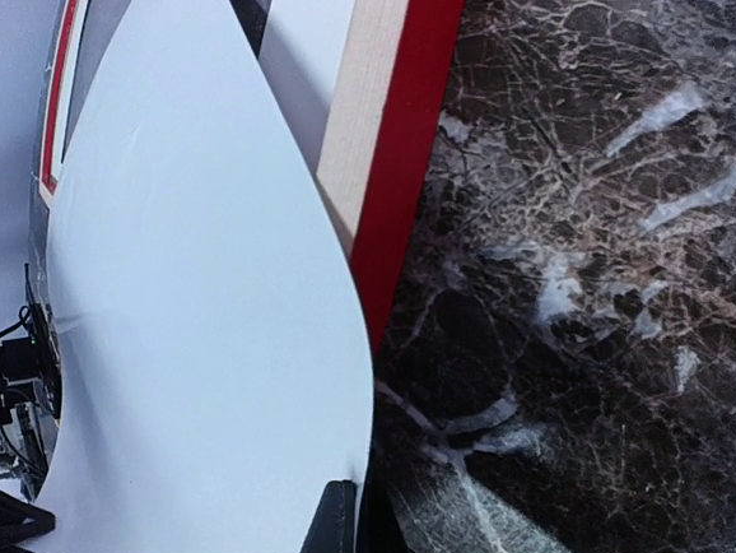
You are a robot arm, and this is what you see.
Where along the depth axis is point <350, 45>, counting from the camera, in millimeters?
Roughly 87 mm.
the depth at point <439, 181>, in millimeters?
Roughly 99 mm from the viewpoint.
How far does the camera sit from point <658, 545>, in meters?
The depth is 0.069 m.
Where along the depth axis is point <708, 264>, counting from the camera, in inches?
2.5 in, roughly.
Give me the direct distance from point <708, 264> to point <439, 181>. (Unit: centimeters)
The distance is about 6.2 cm.
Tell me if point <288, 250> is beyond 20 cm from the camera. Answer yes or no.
no
